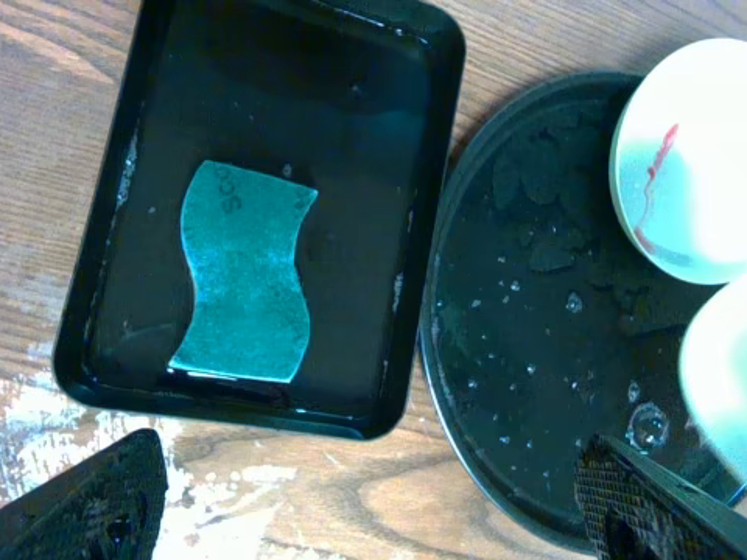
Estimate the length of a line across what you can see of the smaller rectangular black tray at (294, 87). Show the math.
True size ~ 19.5 cm
Edge pixels: (99, 177), (431, 233)
Apparent size = sqrt((431 - 99)**2 + (233 - 177)**2) = 337 px
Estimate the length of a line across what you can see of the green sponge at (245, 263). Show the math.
True size ~ 12.3 cm
Edge pixels: (237, 377), (253, 171)
Apparent size = sqrt((253 - 237)**2 + (377 - 171)**2) = 207 px
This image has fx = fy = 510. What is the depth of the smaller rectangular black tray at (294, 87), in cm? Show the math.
Depth = focal length * true size / apparent size = 510 * 19.5 / 337 = 29.5 cm
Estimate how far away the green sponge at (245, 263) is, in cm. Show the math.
Depth = focal length * true size / apparent size = 510 * 12.3 / 207 = 30.3 cm
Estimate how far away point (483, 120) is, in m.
0.370
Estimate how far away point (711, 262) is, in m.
0.398
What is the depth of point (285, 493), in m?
0.314
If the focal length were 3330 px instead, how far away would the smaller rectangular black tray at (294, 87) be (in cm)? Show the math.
Depth = focal length * true size / apparent size = 3330 * 19.5 / 337 = 192.7 cm
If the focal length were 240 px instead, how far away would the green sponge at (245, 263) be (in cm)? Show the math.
Depth = focal length * true size / apparent size = 240 * 12.3 / 207 = 14.3 cm
